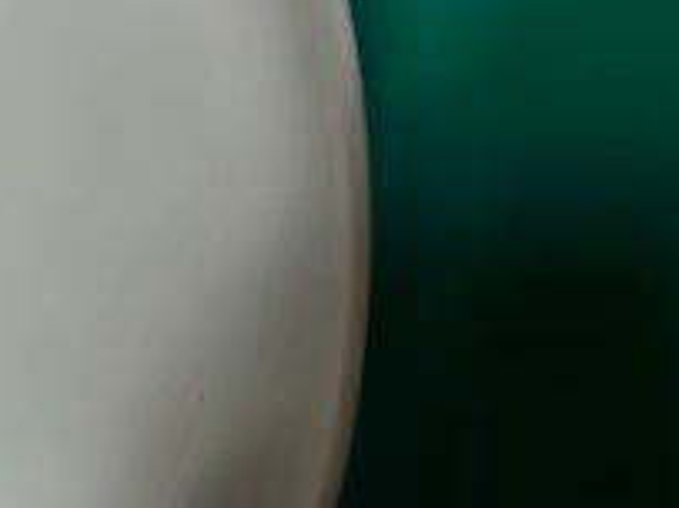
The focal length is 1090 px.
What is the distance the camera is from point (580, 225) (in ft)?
0.373

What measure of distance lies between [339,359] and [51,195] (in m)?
0.042

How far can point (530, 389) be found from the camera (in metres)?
0.114

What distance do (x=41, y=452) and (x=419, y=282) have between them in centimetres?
4.8

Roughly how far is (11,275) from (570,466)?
66 millimetres

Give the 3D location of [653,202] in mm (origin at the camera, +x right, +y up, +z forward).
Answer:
(30, 5, 112)

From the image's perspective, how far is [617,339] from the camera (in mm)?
112

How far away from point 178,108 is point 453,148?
30 mm

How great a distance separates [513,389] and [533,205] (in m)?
0.019

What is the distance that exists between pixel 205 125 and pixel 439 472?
4.5 centimetres

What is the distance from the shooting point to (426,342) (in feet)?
0.382

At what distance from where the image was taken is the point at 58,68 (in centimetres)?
12.4

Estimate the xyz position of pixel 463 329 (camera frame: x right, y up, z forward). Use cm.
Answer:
(1.3, -0.8, 11.6)

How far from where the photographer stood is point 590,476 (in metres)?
0.112

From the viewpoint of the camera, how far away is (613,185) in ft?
0.371

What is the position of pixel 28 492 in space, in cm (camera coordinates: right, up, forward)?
(-3.7, -2.8, 12.3)

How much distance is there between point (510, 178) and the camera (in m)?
0.115

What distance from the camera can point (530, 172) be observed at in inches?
4.53
